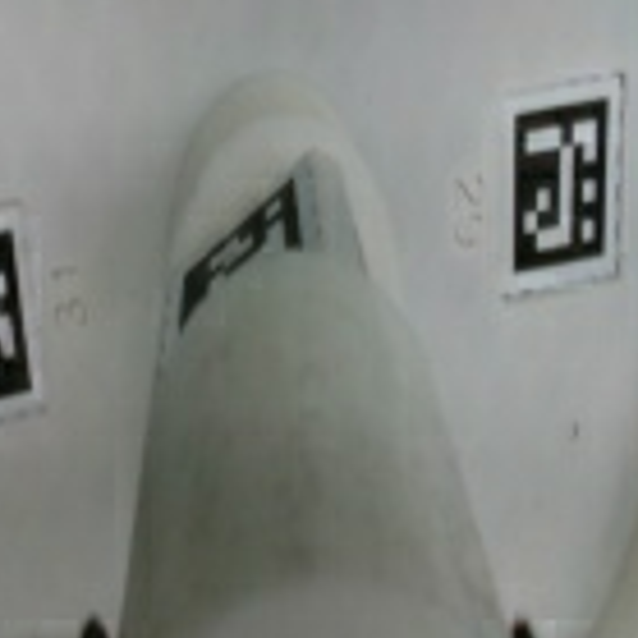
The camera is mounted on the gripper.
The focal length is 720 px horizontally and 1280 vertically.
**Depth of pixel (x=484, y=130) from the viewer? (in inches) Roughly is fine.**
It's roughly 6 inches from the lens.

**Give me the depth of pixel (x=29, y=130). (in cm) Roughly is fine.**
The depth is 14 centimeters.

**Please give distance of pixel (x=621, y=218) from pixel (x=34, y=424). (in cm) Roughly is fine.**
The distance is about 13 centimeters.

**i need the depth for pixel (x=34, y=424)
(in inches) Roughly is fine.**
Close to 6 inches.

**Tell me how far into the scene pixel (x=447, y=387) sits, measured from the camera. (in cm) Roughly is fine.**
Approximately 16 centimeters.

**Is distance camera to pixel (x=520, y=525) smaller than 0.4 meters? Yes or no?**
yes

